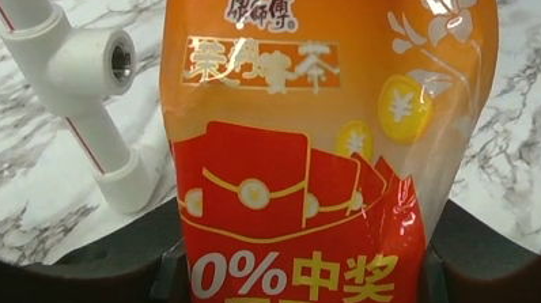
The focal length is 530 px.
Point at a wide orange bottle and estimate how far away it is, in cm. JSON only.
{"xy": [313, 137], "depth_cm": 7.3}
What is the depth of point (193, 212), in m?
0.076
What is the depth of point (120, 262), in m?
0.071
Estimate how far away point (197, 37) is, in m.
0.072
